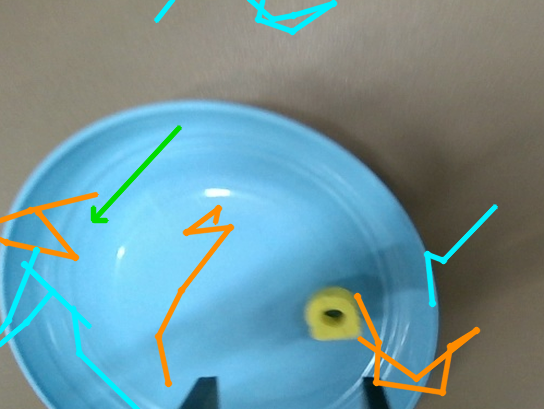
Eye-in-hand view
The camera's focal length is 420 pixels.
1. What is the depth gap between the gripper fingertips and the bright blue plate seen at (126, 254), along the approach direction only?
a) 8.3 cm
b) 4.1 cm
b
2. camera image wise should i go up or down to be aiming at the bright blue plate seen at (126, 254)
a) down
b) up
b
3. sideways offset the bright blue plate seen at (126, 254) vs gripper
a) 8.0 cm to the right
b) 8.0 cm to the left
b
